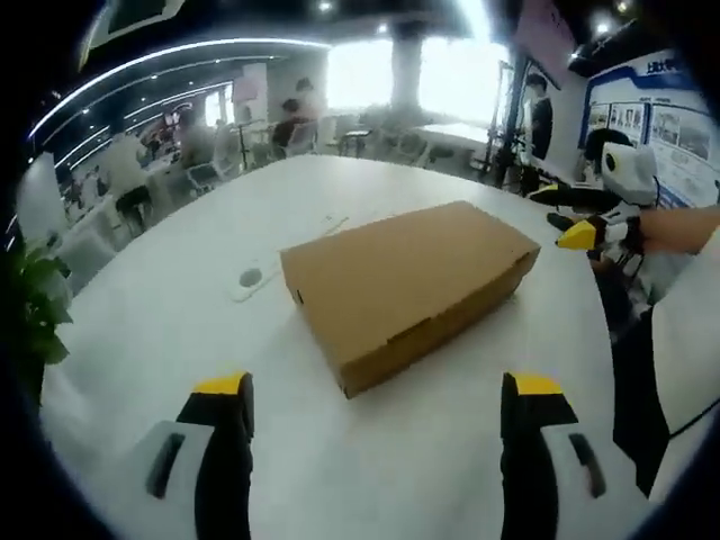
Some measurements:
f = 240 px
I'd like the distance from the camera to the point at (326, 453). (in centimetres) 17.4 centimetres
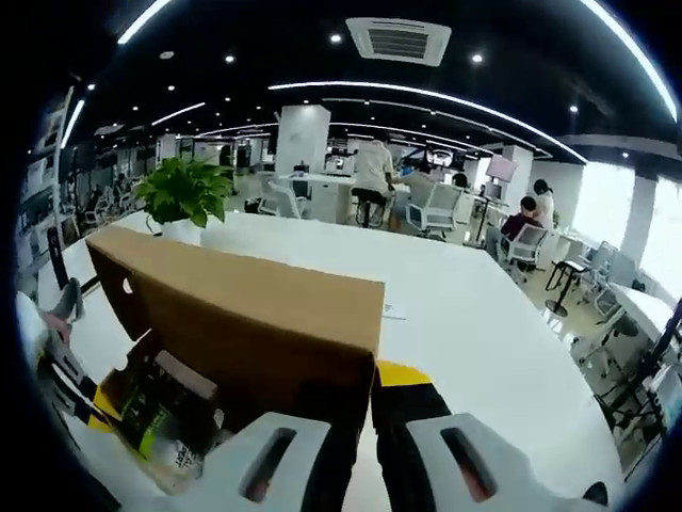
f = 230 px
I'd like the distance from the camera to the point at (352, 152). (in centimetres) 534.2 centimetres
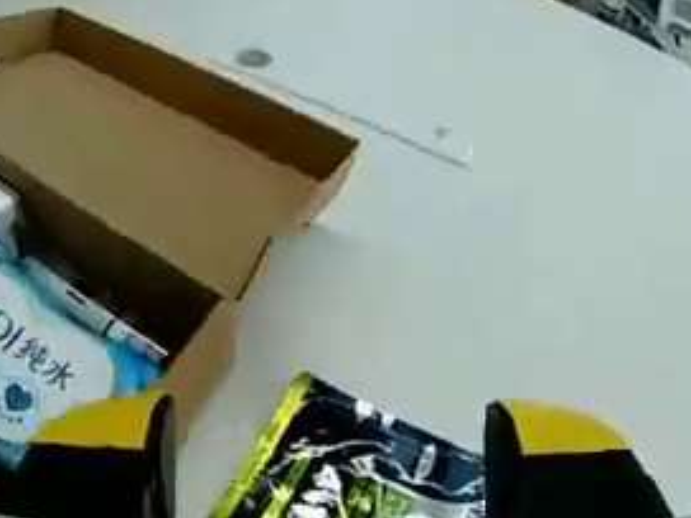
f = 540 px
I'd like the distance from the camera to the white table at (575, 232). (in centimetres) 47.3 centimetres
